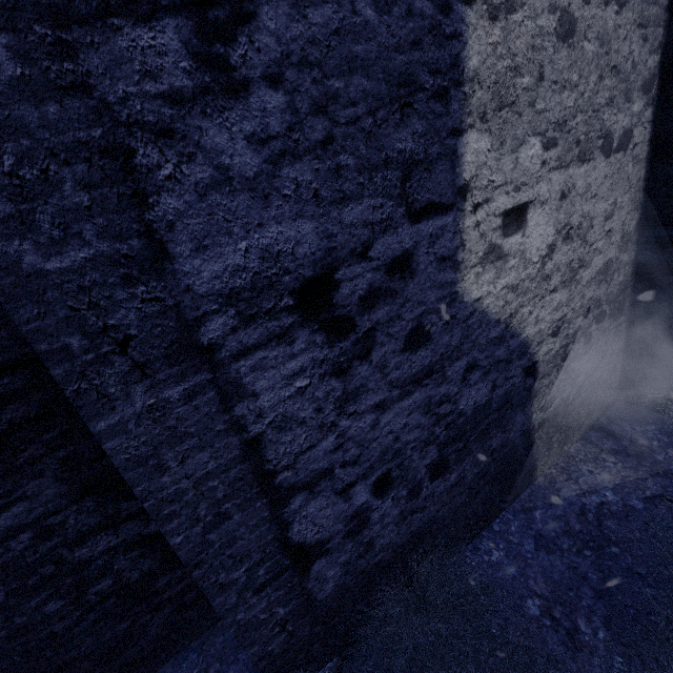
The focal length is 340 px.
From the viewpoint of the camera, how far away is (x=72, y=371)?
1.08 m

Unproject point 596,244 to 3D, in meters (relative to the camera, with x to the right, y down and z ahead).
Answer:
(2.01, -0.71, 2.60)

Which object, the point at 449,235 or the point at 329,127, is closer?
the point at 329,127

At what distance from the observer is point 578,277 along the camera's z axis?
8.46ft

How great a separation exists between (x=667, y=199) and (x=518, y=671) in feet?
11.4

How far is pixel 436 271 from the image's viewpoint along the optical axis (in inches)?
70.9

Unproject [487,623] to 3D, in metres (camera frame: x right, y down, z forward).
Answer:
(0.95, 1.81, 2.12)

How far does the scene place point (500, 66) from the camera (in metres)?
1.68

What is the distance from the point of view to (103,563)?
6.75 ft

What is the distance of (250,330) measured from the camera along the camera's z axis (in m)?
1.35

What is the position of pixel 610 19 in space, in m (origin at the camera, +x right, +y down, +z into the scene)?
(1.65, -1.91, 2.03)

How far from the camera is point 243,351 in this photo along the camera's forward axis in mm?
1358

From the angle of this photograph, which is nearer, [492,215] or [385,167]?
[385,167]

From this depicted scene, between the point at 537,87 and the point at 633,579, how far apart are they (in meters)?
3.18

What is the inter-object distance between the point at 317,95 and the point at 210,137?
0.44 meters

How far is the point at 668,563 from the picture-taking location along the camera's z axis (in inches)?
85.4

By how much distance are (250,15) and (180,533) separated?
1935mm

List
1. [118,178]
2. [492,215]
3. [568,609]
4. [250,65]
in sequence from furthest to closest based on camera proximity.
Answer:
[568,609] → [492,215] → [250,65] → [118,178]

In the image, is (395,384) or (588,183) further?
(588,183)

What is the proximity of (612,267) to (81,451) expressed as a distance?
403 centimetres

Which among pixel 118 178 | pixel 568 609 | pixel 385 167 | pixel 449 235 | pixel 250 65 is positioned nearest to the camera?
pixel 118 178

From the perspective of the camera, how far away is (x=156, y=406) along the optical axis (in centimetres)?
124

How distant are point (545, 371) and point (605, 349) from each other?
1.00 meters
